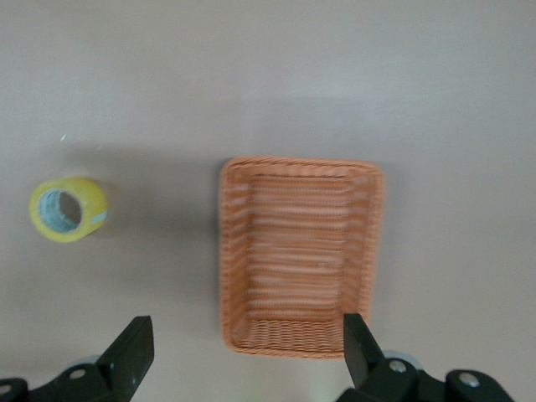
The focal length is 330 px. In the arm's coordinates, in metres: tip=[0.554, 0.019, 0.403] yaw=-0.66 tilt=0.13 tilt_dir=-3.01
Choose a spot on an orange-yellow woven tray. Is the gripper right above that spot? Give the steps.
Orange-yellow woven tray: at (300, 218)
Spot straight below the gripper: (282, 189)
Error right in the picture ≈ 0.031 m
Error up in the picture ≈ -0.050 m
Picture right, in the arm's axes = (cos(yaw), sin(yaw)) = (cos(-0.66), sin(-0.66)) = (0.790, -0.613)
Picture up, in the arm's axes = (-sin(yaw), cos(yaw)) = (0.613, 0.790)
Move = error right * picture right + error up * picture up = 0.031 * (0.790, -0.613) + (-0.050) * (0.613, 0.790) = (-0.006, -0.059) m
Goal = tip + move = (0.554, 0.019) + (-0.006, -0.059) = (0.548, -0.040) m
Distance to move = sqrt((-0.006)^2 + (-0.059)^2) = 0.059 m
Lined up (within 0.02 m)? 0.059 >= 0.02, so no
